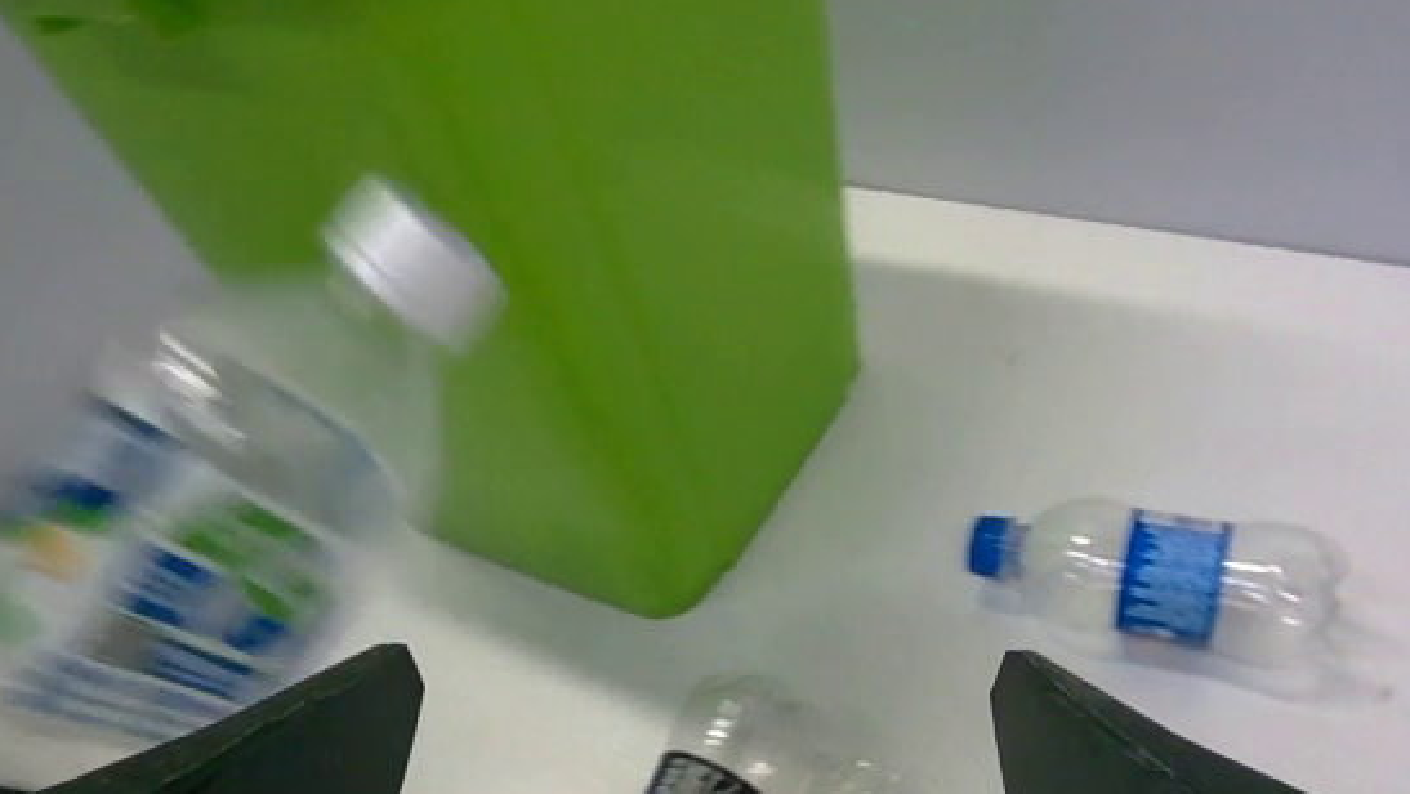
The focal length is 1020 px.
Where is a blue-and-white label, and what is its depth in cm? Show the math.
Pixel: (1176, 552)
Edge pixels: (1163, 637), (1182, 517)
Apparent size = √((1182 − 1163)² + (637 − 517)²) = 121 px
Actual size ≈ 5.3 cm
Distance from the camera = focal length × actual size / apparent size = 1020 × 5.3 / 121 = 44.7 cm
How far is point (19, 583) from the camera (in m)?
0.24
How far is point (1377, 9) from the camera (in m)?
0.51
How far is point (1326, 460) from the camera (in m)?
0.51
